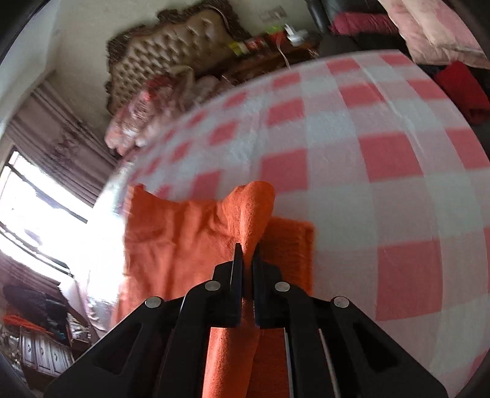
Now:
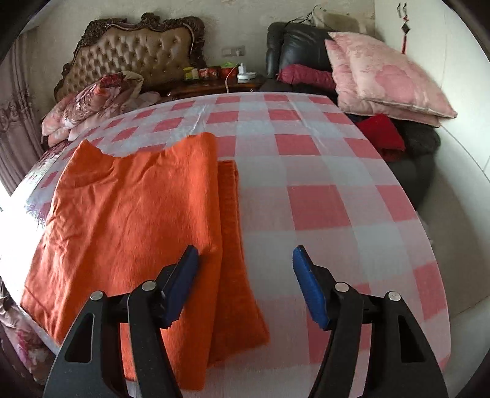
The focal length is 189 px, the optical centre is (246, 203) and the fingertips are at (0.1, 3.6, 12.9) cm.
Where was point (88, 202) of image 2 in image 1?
[152, 266]
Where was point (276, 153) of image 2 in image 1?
[364, 177]
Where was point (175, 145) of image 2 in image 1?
[225, 201]
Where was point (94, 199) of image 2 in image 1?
[156, 264]
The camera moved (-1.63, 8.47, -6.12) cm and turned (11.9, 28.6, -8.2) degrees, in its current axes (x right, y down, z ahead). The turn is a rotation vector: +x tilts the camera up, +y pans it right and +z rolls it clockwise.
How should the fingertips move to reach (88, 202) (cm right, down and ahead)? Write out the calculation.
Match in image 1: (152, 266)
Lens distortion: too large to triangulate
Estimated depth ≈ 16.5 cm
Right of the camera ≈ -18.6 cm
Down from the camera ≈ -0.1 cm
From the fingertips = (right, down, depth) − fingertips = (-18.6, -0.1, 16.5) − (0.1, 3.6, 12.9) = (-18.7, -3.7, 3.6) cm
Would closing now pinch that exact spot? no
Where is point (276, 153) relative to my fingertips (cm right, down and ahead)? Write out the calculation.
Match in image 1: (364, 177)
Lens distortion: large, but it mostly cancels out here
Corrected for the turn = (364, 177) rotated by (-11.9, -28.6, 8.2) degrees = (257, 226)
Disparity in y = 226 − 153 = 73 px
Pixels from centre = 226 − 203 = 23 px
Depth = (focal length × move down − pixels from centre × move ahead) ÷ disparity = (189 × 8.47 − 23 × (-6.12)) ÷ 73 = (1600.83 − (-140.76)) ÷ 73 = 1741.59 ÷ 73 = 23.9 cm
Right of the camera ≈ 3.9 cm
Down from the camera ≈ -6.5 cm
From the fingertips = (right, down, depth) − fingertips = (3.9, -6.5, 23.9) − (0.1, 3.6, 12.9) = (3.8, -10.1, 11.0) cm
Would closing now pinch that exact spot? no
